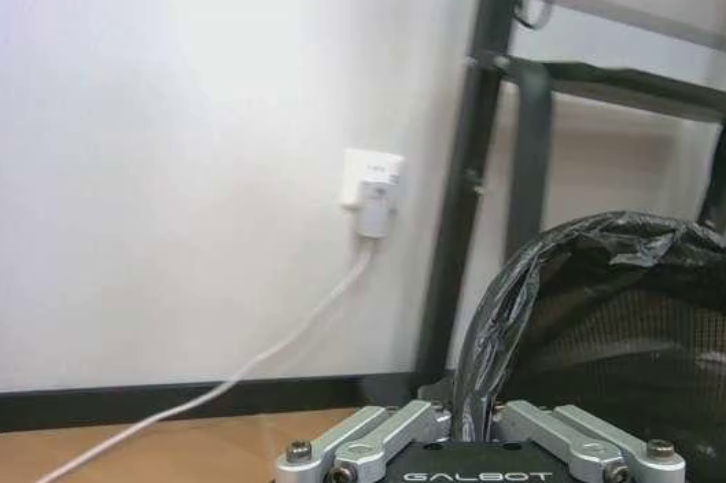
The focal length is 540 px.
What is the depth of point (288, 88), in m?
0.719
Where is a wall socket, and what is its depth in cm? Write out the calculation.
Position in the image: (365, 166)
Edges: (343, 177), (396, 183)
Span in the image = sqrt((396 - 343)^2 + (183 - 177)^2) = 53 px
True span ≈ 7.8 cm
Distance from the camera = focal length * true span / span in the image = 540 * 7.8 / 53 = 79.5 cm
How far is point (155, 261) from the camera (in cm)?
73.3
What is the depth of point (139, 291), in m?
0.738
